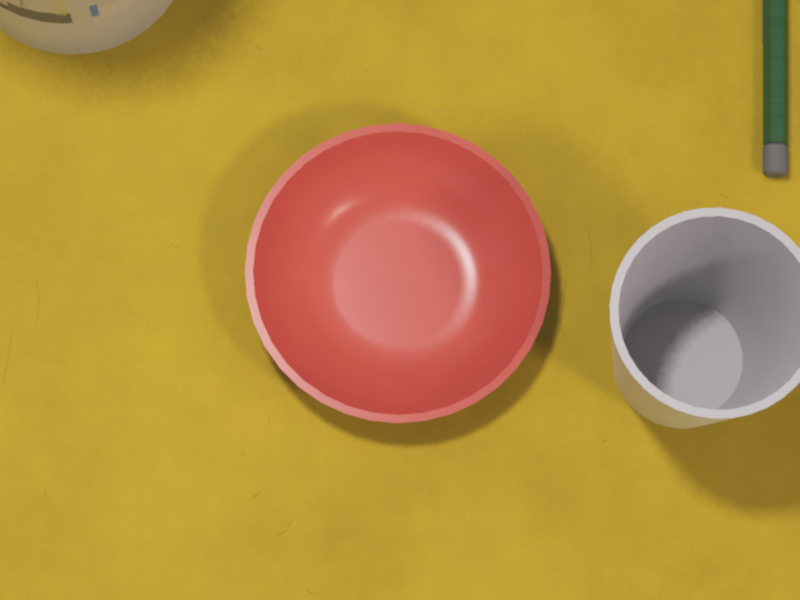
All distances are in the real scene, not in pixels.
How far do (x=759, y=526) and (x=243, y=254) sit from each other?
8.54 inches

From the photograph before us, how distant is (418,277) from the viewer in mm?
1025

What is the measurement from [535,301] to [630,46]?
0.114m

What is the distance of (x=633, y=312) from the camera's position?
100.9 centimetres

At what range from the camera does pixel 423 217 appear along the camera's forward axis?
102.9 centimetres

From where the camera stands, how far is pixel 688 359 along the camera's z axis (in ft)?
3.352

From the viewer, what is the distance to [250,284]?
1.001 meters

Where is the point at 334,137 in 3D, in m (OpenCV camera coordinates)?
(-0.024, -0.060, 1.013)

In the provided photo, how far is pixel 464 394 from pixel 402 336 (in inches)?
1.48

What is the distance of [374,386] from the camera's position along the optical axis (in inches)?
39.76

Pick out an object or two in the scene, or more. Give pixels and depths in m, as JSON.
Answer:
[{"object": "bowl", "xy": [397, 273], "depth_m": 1.025}]

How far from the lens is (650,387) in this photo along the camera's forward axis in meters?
0.927

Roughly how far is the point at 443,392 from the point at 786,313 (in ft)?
0.425

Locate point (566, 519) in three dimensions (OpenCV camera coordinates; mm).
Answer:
(61, 81, 1013)

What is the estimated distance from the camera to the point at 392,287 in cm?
102.4
